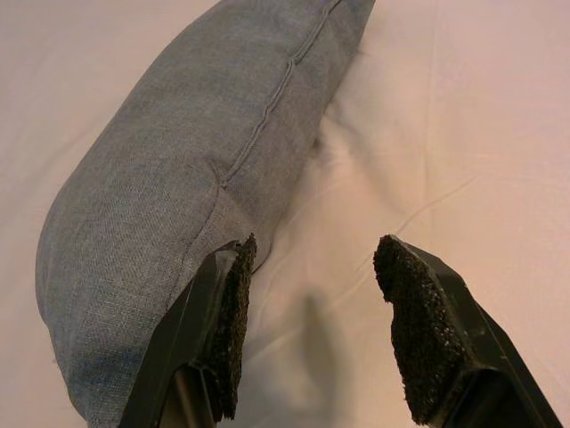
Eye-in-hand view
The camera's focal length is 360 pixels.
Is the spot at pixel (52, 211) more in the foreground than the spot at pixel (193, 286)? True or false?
false
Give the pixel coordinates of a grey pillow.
(196, 169)
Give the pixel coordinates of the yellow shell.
no yellow shell in view
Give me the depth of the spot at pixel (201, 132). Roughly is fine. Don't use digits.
one hundred ninety-one millimetres
